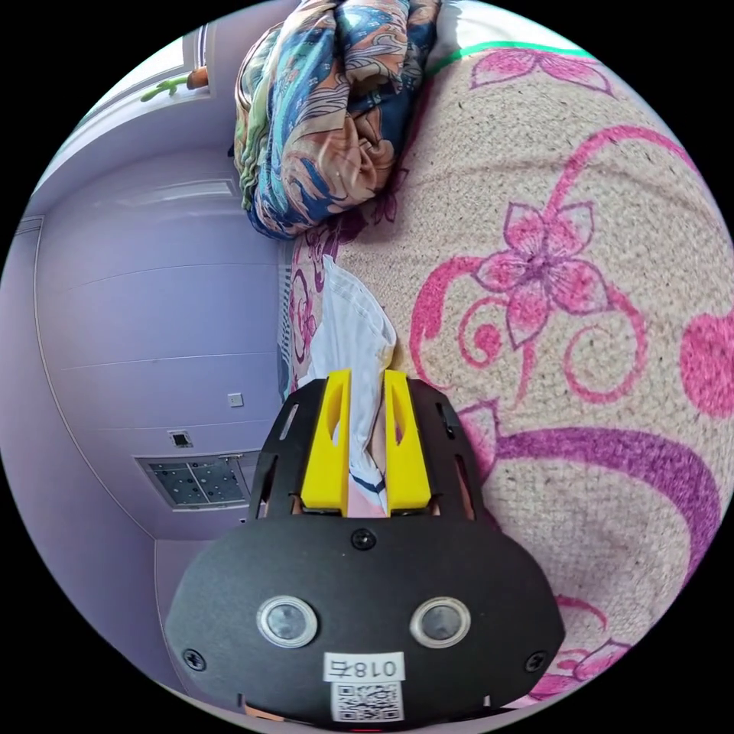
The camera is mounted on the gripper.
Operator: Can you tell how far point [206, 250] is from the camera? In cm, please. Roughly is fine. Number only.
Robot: 94
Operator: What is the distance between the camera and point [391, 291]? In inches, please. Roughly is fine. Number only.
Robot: 7
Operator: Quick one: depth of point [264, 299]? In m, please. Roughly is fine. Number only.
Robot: 1.23
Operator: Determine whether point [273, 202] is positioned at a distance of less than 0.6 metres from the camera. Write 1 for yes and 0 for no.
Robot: 1
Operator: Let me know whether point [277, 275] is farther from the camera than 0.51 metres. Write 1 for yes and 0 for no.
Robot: 1
